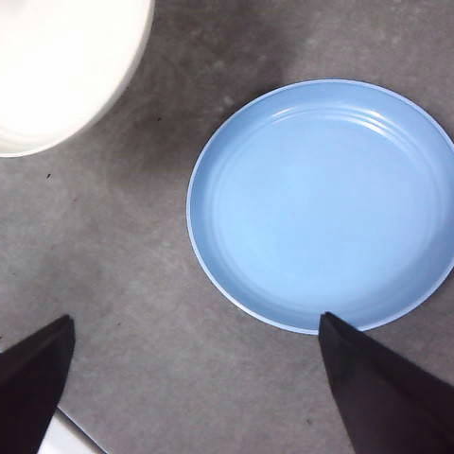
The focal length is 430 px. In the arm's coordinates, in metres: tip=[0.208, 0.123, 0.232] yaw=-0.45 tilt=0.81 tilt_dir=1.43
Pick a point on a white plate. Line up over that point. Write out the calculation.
White plate: at (29, 66)
Where the gripper would land: (285, 373)
Error right in the image ≈ -0.154 m
Error up in the image ≈ 0.206 m
Image right, in the arm's axes = (cos(yaw), sin(yaw)) = (cos(-0.45), sin(-0.45)) = (0.900, -0.435)
Image up, in the arm's axes = (-sin(yaw), cos(yaw)) = (0.435, 0.900)
Move = error right × image right + error up × image up = -0.154 × (0.900, -0.435) + 0.206 × (0.435, 0.900) = (-0.049, 0.252) m
New position = tip + move = (0.208, 0.123) + (-0.049, 0.252) = (0.159, 0.375) m
Length of the move = √((-0.049)² + 0.252²) = 0.257 m
Lined up before the move (within 0.02 m)? 0.257 ≥ 0.02, so no
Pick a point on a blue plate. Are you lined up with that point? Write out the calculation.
Blue plate: at (328, 202)
Where the gripper would land: (285, 373)
Error right in the image ≈ 0.043 m
Error up in the image ≈ 0.124 m
Image right, in the arm's axes = (cos(yaw), sin(yaw)) = (cos(-0.45), sin(-0.45)) = (0.900, -0.435)
Image up, in the arm's axes = (-sin(yaw), cos(yaw)) = (0.435, 0.900)
Move = error right × image right + error up × image up = 0.043 × (0.900, -0.435) + 0.124 × (0.435, 0.900) = (0.093, 0.093) m
New position = tip + move = (0.208, 0.123) + (0.093, 0.093) = (0.301, 0.216) m
Length of the move = √(0.093² + 0.093²) = 0.132 m
Lined up (within 0.02 m)? 0.132 ≥ 0.02, so no
